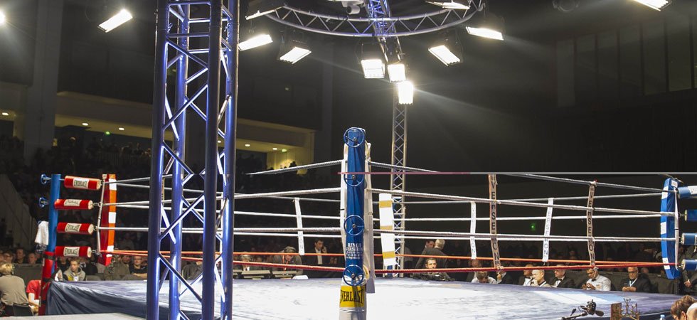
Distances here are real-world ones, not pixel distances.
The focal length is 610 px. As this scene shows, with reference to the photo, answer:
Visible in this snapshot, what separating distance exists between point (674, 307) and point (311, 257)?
6.55 meters

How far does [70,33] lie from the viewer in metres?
12.6

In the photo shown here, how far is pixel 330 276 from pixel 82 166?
16.3 ft

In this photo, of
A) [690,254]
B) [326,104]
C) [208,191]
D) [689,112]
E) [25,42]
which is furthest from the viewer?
[326,104]

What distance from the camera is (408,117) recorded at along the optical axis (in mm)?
13219

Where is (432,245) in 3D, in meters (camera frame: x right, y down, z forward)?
(1.02, 1.05, 7.49)

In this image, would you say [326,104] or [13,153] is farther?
[326,104]

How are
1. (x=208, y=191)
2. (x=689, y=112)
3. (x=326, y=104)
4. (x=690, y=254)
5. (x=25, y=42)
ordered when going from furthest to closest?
(x=326, y=104)
(x=25, y=42)
(x=689, y=112)
(x=690, y=254)
(x=208, y=191)

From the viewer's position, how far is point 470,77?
12.4 m

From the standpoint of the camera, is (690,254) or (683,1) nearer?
(690,254)

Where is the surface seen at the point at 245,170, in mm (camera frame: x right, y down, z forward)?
(-2285, 228, 13523)

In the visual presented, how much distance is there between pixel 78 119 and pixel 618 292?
473 inches

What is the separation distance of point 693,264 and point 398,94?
16.3 ft

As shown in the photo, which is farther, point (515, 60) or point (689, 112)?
point (515, 60)

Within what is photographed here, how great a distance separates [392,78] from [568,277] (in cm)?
319

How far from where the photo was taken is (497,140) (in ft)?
39.7

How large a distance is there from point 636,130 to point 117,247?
8.75m

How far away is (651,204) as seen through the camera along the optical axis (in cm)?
976

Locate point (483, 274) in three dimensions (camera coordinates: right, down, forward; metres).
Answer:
(1.38, 1.18, 6.29)

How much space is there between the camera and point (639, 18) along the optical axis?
34.6ft

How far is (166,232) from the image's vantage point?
9.13 ft

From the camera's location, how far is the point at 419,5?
6.85 m

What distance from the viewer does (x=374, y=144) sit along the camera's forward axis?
46.4ft
